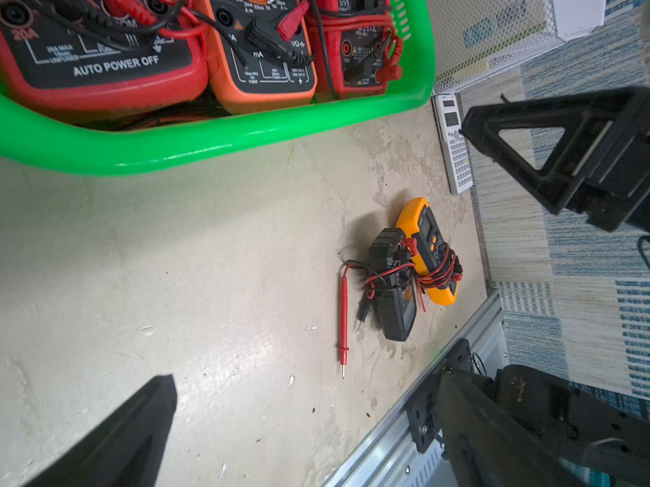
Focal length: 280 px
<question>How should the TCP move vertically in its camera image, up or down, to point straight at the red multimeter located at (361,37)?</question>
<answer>up</answer>
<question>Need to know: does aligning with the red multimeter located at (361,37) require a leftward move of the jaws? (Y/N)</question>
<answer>N</answer>
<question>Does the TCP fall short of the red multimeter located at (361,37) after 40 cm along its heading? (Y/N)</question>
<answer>N</answer>
